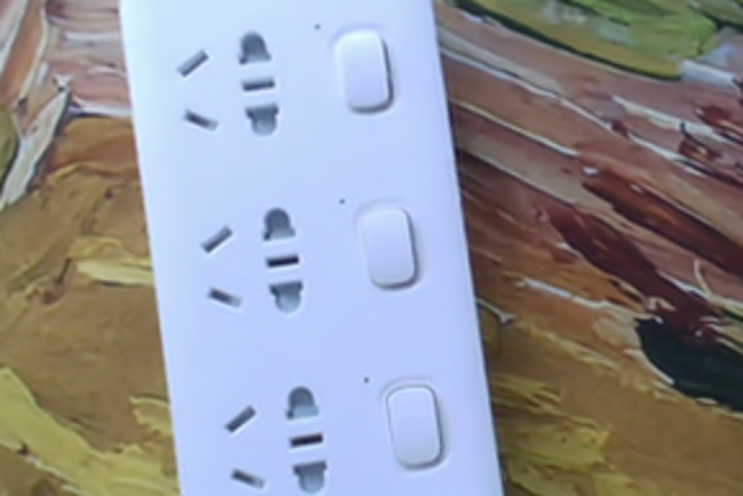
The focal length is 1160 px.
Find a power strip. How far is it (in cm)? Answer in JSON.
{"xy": [340, 494], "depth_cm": 26.0}
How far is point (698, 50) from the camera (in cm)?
30.2
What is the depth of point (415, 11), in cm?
27.0
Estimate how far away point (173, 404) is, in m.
0.26
